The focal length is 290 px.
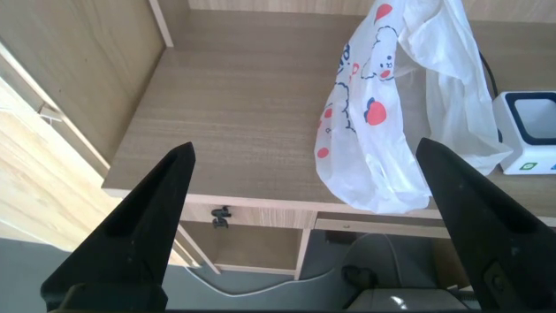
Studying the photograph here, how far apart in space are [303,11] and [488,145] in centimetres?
46.0

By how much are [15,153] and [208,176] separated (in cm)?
29.2

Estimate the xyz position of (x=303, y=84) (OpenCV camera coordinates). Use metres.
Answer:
(0.044, -0.127, 0.530)

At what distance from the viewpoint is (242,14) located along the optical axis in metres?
0.66

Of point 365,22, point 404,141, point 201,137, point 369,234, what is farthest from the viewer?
point 369,234

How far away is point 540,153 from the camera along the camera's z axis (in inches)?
15.38

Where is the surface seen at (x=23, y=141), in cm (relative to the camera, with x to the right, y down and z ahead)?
(-34.9, -2.1, 40.2)

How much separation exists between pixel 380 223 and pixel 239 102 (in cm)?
30.8

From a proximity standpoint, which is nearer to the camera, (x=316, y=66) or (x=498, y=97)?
(x=498, y=97)

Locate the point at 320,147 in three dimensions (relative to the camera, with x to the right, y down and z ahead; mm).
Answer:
(57, -12, 408)

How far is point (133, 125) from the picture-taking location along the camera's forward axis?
0.47 m

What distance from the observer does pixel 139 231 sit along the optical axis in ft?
0.28

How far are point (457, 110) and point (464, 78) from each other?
48 mm

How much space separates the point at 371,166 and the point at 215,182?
210 millimetres

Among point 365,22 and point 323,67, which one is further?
point 323,67

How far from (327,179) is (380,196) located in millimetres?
69

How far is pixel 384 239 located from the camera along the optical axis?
1073mm

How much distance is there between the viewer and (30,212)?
668 millimetres

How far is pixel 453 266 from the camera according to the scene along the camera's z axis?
91.2 centimetres

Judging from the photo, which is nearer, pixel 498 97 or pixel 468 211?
pixel 468 211

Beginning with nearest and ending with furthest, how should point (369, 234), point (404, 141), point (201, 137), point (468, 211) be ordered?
1. point (468, 211)
2. point (404, 141)
3. point (201, 137)
4. point (369, 234)

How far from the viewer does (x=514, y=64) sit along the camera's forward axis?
22.40 inches

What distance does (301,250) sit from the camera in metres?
0.69
